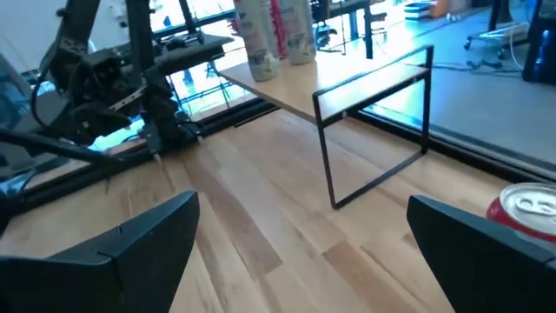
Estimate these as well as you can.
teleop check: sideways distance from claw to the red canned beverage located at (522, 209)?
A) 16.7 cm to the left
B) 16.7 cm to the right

B)

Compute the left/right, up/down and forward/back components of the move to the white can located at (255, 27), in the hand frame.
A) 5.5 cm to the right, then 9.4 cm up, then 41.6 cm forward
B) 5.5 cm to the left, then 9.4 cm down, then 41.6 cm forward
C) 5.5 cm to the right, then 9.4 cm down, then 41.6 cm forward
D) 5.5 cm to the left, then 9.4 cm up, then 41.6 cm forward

D)

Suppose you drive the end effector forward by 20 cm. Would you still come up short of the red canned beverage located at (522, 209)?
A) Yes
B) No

B)

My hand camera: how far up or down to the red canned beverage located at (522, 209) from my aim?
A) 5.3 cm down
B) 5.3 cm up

A)

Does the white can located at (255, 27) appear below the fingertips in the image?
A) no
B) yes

A)

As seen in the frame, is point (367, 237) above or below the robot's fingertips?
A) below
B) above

A)

